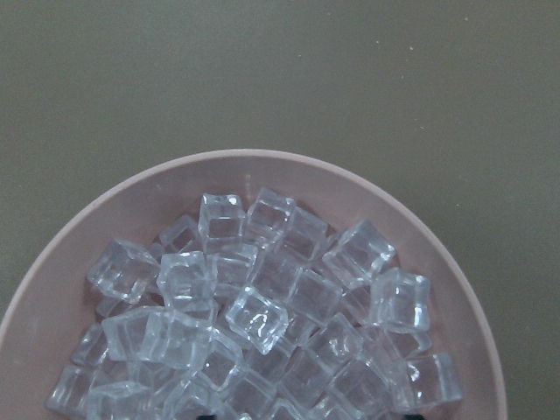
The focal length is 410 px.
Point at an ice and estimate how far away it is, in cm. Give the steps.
Location: (125, 269)
Opposite edges: (107, 295), (142, 247)
Apparent span = sqrt((142 - 107)**2 + (295 - 247)**2) = 59 px
Real span ~ 2.8 cm
Distance from the camera = focal length * real span / apparent span = 410 * 2.8 / 59 = 19.5 cm
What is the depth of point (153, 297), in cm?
20.4
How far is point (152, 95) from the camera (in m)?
0.296
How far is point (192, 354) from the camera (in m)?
0.190
